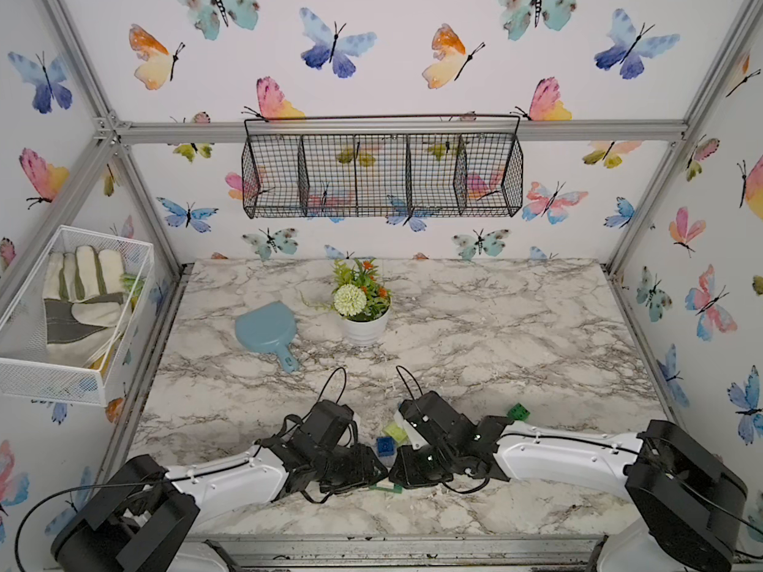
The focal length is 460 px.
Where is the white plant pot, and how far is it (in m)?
(362, 333), 1.034 m
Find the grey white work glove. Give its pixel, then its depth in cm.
(88, 307), 76.7 cm
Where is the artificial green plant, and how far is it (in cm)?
(357, 294), 93.3 cm
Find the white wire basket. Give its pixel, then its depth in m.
(95, 288), 0.794 m
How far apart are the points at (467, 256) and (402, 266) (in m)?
0.180
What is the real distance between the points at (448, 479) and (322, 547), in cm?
27.5
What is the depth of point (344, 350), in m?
1.072
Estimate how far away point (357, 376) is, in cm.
102.6
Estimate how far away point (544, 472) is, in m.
0.566
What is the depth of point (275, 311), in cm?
114.5
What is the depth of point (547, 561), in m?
0.808
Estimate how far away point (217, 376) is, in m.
1.028
